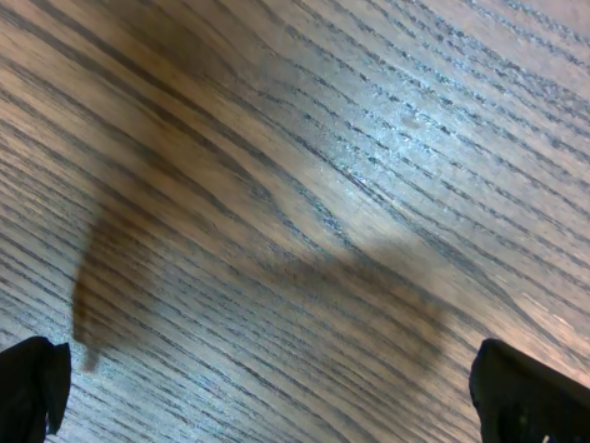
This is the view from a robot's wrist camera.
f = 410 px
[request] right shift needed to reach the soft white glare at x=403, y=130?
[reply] Yes
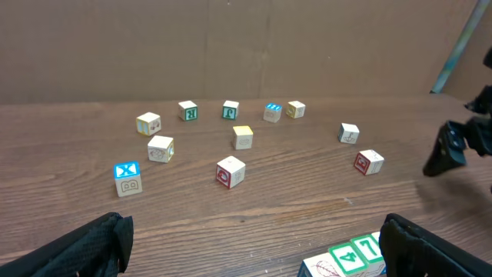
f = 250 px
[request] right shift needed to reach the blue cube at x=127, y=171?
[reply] No
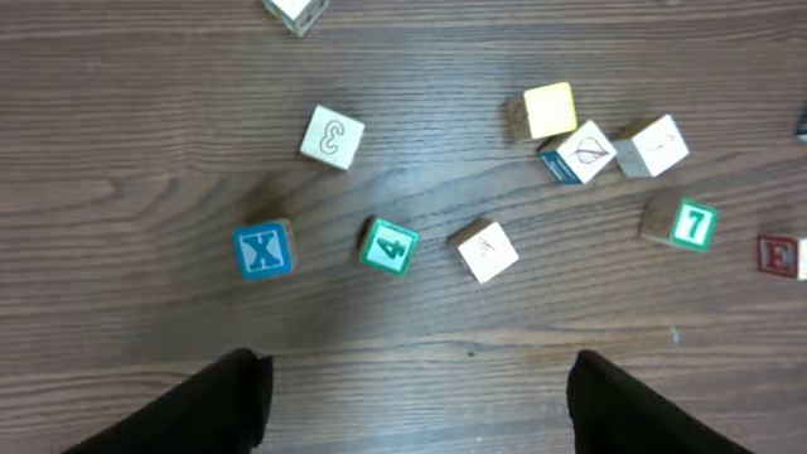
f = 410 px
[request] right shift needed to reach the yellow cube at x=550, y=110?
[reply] Yes
